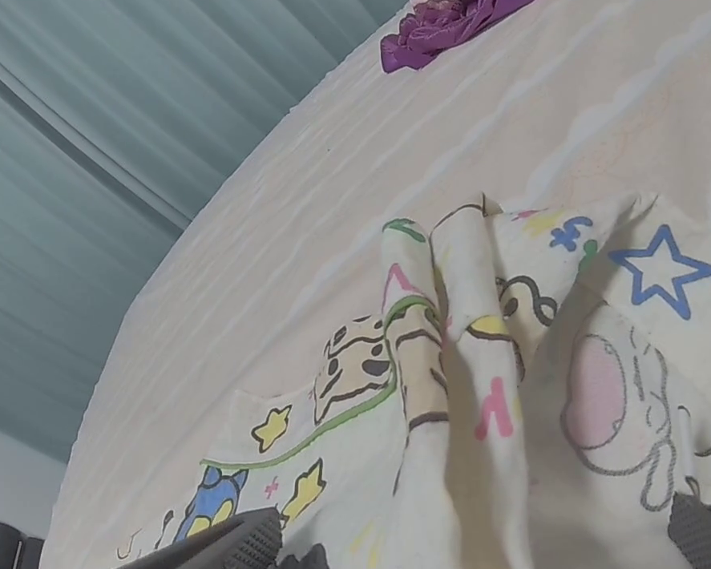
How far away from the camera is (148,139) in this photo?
1474 mm

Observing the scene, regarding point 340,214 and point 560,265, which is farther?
point 340,214

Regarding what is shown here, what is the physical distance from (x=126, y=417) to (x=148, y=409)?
111mm

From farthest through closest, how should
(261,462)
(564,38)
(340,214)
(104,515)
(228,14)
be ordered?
1. (228,14)
2. (104,515)
3. (340,214)
4. (564,38)
5. (261,462)

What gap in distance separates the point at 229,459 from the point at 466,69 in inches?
12.17

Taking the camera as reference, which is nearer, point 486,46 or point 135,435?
point 486,46

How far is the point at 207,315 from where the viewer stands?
424mm

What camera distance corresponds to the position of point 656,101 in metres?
0.126

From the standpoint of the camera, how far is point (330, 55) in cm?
145.1

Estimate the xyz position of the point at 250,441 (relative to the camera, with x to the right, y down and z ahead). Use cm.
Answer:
(-4.6, 6.5, 17.2)

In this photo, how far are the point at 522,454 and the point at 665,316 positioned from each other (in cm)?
5.3

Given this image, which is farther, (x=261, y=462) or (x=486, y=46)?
(x=486, y=46)

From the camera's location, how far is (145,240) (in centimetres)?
166.3

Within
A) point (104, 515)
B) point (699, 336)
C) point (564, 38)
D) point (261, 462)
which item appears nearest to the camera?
point (699, 336)

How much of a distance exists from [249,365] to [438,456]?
208mm

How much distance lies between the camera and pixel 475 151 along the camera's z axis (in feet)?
0.671

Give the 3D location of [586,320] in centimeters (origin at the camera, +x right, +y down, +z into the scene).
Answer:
(6.2, 0.9, 10.1)

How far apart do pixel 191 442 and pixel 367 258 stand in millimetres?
174

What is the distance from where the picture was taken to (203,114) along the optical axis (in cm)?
147.6

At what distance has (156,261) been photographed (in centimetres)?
171.7

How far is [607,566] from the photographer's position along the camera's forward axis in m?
0.062

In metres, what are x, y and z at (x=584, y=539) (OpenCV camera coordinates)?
(0.046, 0.055, 0.069)

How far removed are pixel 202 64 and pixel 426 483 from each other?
1.657 metres
